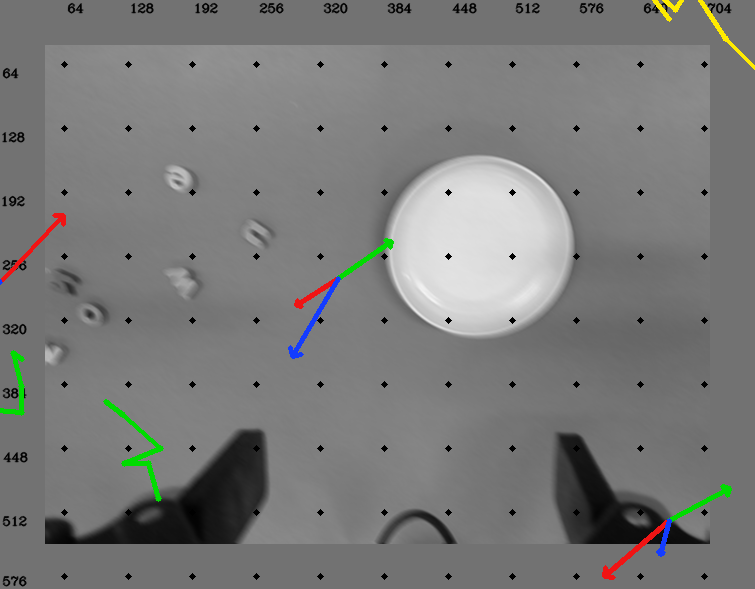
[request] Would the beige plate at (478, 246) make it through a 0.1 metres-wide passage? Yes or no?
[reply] No.
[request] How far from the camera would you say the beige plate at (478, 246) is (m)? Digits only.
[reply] 0.549
